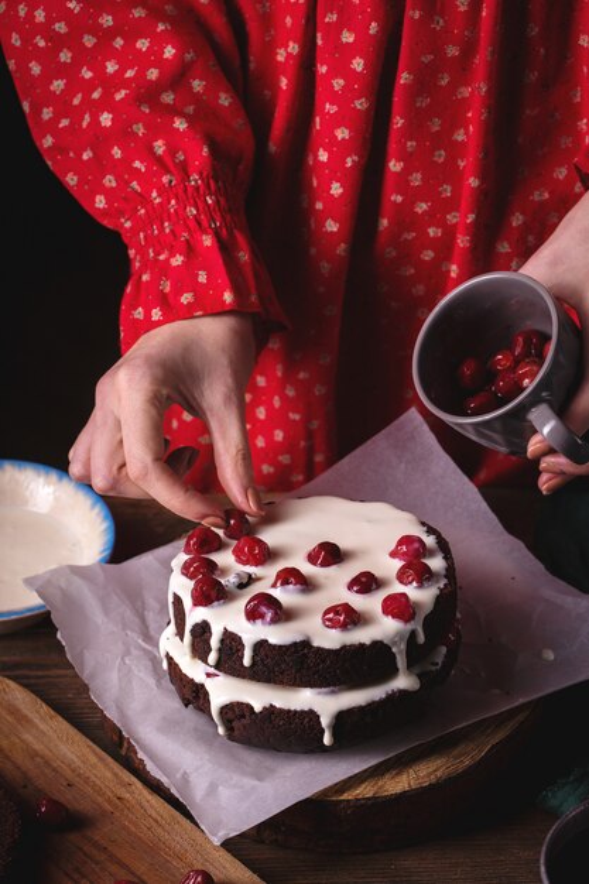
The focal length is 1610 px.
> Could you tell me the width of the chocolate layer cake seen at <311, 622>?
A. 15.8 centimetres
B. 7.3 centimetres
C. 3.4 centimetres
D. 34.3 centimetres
A
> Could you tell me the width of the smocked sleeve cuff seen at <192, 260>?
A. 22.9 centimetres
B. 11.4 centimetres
B
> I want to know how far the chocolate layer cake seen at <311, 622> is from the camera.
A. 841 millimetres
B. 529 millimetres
A
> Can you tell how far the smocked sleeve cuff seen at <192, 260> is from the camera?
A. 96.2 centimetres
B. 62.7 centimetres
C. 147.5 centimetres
A
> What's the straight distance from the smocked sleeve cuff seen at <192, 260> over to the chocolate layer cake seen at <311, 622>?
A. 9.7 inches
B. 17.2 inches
A
